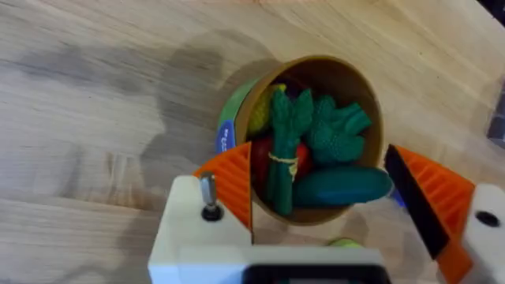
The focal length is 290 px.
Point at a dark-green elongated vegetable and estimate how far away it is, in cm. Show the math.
Location: (343, 187)
Opposite edges: (341, 167), (343, 204)
Size in pixels = √((343 - 341)² + (204 - 167)²) = 37 px
Actual size ≈ 3.1 cm
Distance = focal length × actual size / size in pixels = 290 × 3.1 / 37 = 24.3 cm
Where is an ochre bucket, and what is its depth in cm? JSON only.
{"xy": [316, 72], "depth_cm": 25.4}
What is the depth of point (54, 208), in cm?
24.0
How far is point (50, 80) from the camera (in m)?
0.227
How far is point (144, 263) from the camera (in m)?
0.278
